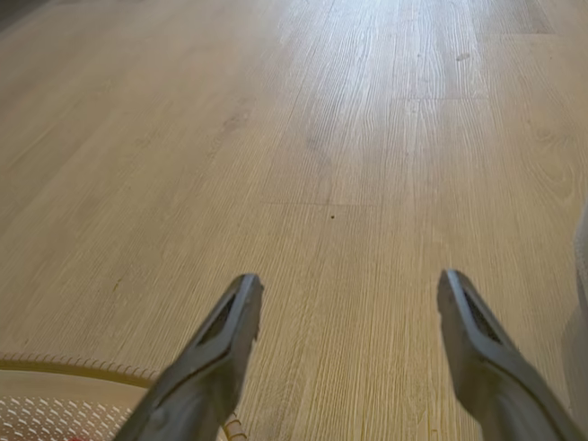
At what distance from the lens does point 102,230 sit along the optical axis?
0.70 meters

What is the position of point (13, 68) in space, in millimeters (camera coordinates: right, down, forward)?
(-714, -388, 1206)

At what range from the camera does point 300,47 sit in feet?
3.56

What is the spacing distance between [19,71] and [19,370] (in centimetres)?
107.9

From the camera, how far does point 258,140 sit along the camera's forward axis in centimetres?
81.3

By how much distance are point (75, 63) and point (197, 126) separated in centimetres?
51.5

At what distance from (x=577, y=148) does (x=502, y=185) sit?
163 mm

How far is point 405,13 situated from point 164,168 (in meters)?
0.78

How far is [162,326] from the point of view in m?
0.56

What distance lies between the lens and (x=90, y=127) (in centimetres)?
92.5

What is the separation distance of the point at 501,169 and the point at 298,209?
0.32 m

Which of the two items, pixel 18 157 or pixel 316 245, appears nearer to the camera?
pixel 316 245

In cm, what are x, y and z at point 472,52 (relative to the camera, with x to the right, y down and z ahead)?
(39.8, -37.4, 95.1)

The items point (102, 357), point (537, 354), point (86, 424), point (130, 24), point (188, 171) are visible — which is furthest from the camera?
point (130, 24)

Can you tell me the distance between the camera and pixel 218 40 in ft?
3.83

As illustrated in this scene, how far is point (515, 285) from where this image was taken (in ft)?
1.68

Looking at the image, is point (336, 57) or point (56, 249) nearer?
point (56, 249)

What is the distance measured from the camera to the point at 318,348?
499mm

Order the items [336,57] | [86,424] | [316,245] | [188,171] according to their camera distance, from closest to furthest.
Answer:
[86,424]
[316,245]
[188,171]
[336,57]

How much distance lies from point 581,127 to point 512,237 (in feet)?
1.01

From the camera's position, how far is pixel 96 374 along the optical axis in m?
0.34

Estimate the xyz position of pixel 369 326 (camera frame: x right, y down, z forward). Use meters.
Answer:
(0.087, 0.122, 0.506)

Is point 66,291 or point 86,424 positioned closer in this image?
point 86,424
